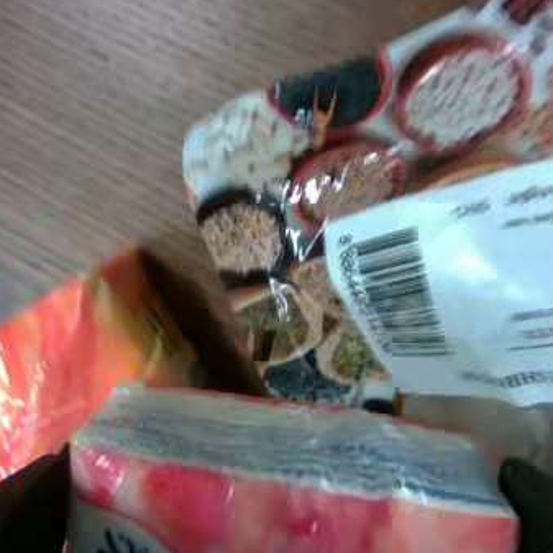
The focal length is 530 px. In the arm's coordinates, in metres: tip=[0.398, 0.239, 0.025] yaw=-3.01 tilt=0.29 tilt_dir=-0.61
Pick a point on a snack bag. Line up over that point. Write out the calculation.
Snack bag: at (242, 491)
Spot straight below the gripper: (281, 482)
Gap right in the image ≈ -0.002 m
Gap up in the image ≈ 0.010 m
Image right, in the arm's axes = (cos(yaw), sin(yaw)) = (cos(-3.01), sin(-3.01)) = (-0.991, -0.131)
Image up, in the arm's axes = (-sin(yaw), cos(yaw)) = (0.131, -0.991)
Move = gap right × image right + gap up × image up = -0.002 × (-0.991, -0.131) + 0.010 × (0.131, -0.991) = (0.003, -0.010) m
New position = tip + move = (0.398, 0.239) + (0.003, -0.010) = (0.401, 0.229) m
Length of the move = √(0.003² + (-0.010)²) = 0.010 m
Lined up to begin with (within 0.02 m)? 0.010 < 0.02, so yes
